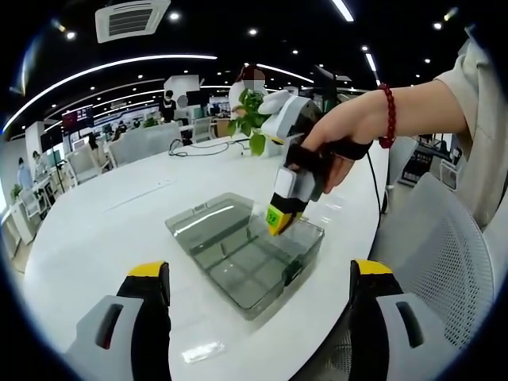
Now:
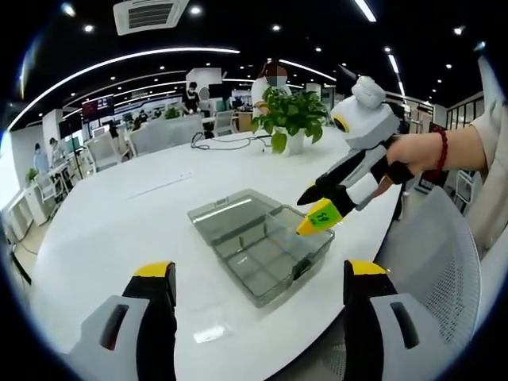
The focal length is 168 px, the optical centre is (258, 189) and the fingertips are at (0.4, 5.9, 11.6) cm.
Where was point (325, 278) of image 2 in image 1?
[319, 281]
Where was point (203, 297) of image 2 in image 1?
[187, 312]
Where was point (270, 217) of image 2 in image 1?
[253, 220]
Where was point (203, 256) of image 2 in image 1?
[184, 267]
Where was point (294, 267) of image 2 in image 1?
[285, 272]
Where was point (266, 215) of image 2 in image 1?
[248, 218]
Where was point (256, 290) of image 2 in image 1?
[244, 301]
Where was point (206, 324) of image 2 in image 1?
[194, 342]
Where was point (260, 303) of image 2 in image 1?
[250, 315]
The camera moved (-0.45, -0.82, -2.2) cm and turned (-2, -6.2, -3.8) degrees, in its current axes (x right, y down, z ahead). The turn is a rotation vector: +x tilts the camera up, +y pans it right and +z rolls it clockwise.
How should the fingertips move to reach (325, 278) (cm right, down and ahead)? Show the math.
In image 1: (319, 281)
Lens distortion: too large to triangulate
Depth by eye ≈ 21.7 cm
Right of the camera ≈ 10.4 cm
Down from the camera ≈ 13.6 cm
Offset = (right, down, depth) - fingertips = (10.4, 13.6, 21.7) - (0.4, 5.9, 11.6) = (10.0, 7.7, 10.1) cm
Would the fingertips close on that exact spot? no
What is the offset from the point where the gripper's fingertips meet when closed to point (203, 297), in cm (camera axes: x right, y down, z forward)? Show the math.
In image 1: (187, 312)
Lens distortion: too large to triangulate
Depth by eye ≈ 19.3 cm
Right of the camera ≈ -7.7 cm
Down from the camera ≈ 15.2 cm
Offset = (right, down, depth) - fingertips = (-7.7, 15.2, 19.3) - (0.4, 5.9, 11.6) = (-8.1, 9.3, 7.7) cm
Would the fingertips close on that exact spot? no
